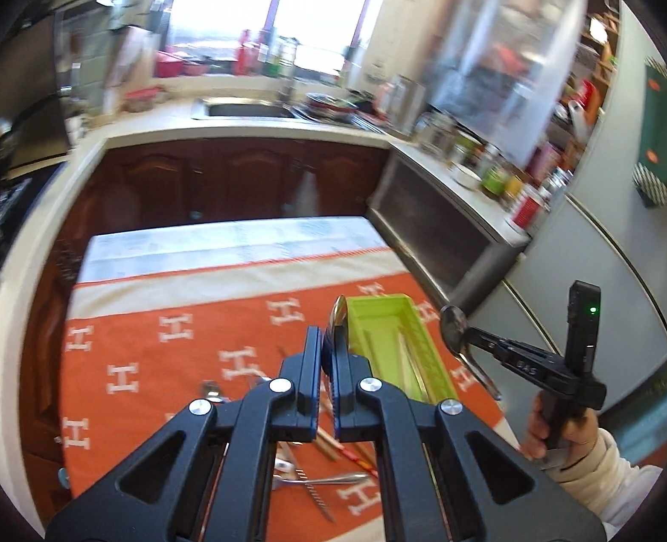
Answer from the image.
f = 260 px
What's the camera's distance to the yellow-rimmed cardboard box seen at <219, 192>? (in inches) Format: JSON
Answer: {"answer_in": null}
How far does the camera sit from the point at <543, 186>? (in inches) Format: JSON
Answer: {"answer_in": 25.8}
At which pixel can you see the tray, and how far away, in inches? Format: JSON
Answer: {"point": [423, 348], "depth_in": 15.5}
Is it more than 7 in from the camera to the orange cloth seen at <163, 365>? Format: JSON
Answer: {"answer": true}
Tell me how far into the scene the point at <316, 297> sits, measured from the camera. (in inches) Format: JSON
Answer: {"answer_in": 17.7}
